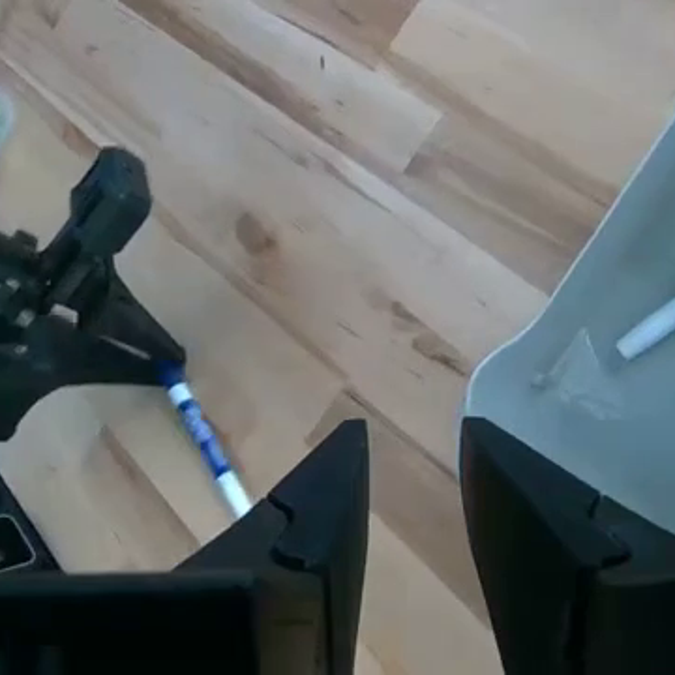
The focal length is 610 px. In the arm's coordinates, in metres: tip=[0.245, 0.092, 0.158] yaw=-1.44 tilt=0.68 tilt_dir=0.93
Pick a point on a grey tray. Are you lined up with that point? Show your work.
Grey tray: pixel (632, 411)
Going straight down, the gripper lands at: (587, 417)
Gap right in the image ~ 0.018 m
Gap up in the image ~ 0.003 m
Image right, in the arm's axes = (cos(yaw), sin(yaw)) = (cos(-1.44), sin(-1.44)) = (0.130, -0.991)
Image up, in the arm's axes = (-sin(yaw), cos(yaw)) = (0.991, 0.130)
Move = gap right * image right + gap up * image up = 0.018 * (0.130, -0.991) + 0.003 * (0.991, 0.130) = (0.005, -0.017) m
Goal = tip + move = (0.245, 0.092) + (0.005, -0.017) = (0.250, 0.075) m
Length of the move = sqrt(0.005**2 + (-0.017)**2) = 0.018 m
Lined up (within 0.02 m)? 0.018 < 0.02, so yes
